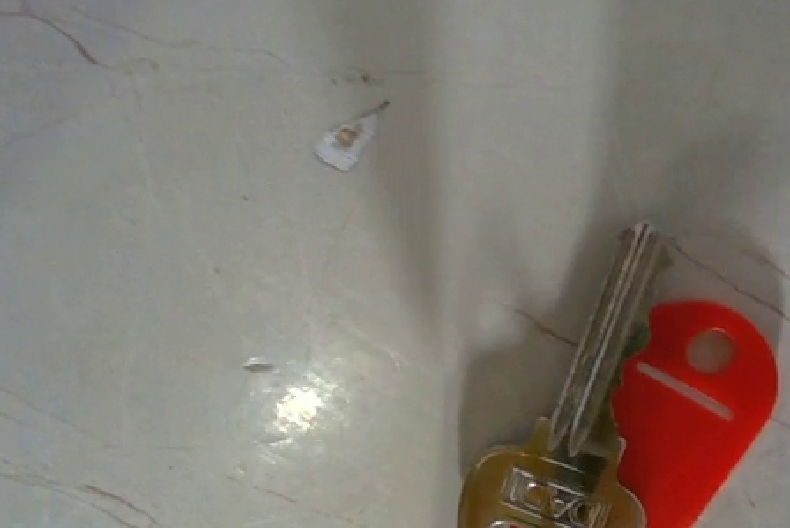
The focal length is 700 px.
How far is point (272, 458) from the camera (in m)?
0.106
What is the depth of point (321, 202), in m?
0.094
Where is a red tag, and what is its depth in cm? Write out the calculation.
Pixel: (690, 408)
Endpoints: (614, 403), (736, 463)
Span in the image = √((736 − 614)² + (463 − 403)²) = 136 px
Physical span ≈ 1.8 cm
Depth = focal length × physical span ÷ span in the image = 700 × 1.8 ÷ 136 = 9.3 cm
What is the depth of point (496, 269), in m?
0.093
